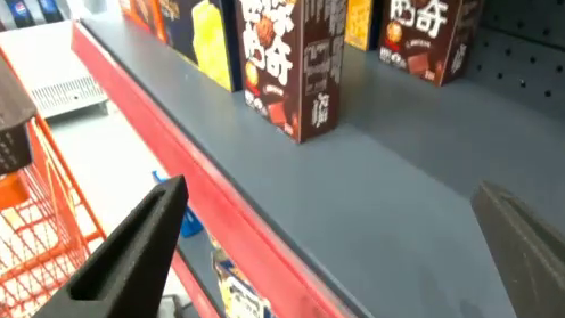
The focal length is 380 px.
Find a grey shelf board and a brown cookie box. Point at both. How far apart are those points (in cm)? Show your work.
Grey shelf board: pixel (359, 194), depth ≈ 29.5 cm
Brown cookie box: pixel (430, 23), depth ≈ 40.4 cm
Gap across the image ≈ 20.8 cm
Depth gap = 40.4 - 29.5 = 10.9 cm
Distance = √(gap across the image² + depth gap²) = √(20.8² + 10.9²) = 23.5 cm
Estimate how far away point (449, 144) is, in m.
0.340
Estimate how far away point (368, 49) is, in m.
0.488
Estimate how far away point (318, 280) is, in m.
0.247
